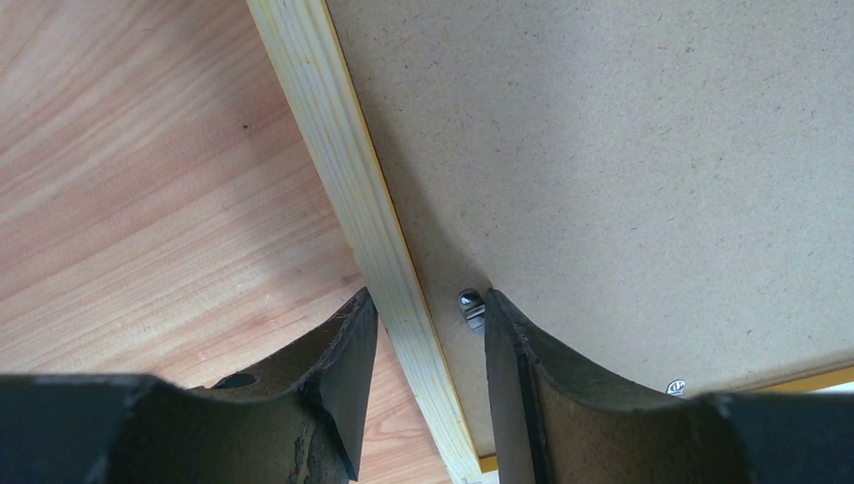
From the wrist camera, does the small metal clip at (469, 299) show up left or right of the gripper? right
